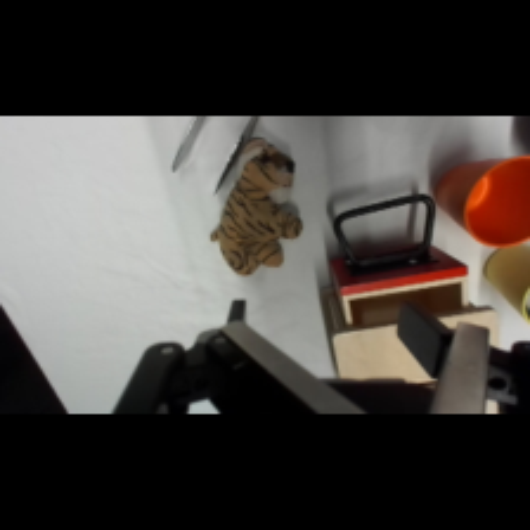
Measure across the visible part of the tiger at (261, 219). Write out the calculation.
Actual span ≈ 12.6 cm
Endpoints: (241, 272), (286, 155)
Apparent span = √((286 - 241)² + (272 - 155)²) = 125 px
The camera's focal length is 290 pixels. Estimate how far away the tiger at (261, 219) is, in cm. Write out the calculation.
Distance from the camera = focal length × actual span / apparent span = 290 × 12.6 / 125 = 29.2 cm
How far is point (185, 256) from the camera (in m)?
0.380
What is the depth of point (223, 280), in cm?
39.0
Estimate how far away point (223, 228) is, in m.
0.314
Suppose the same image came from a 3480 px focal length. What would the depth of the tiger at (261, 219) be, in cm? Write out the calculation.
Distance from the camera = focal length × actual span / apparent span = 3480 × 12.6 / 125 = 350.8 cm
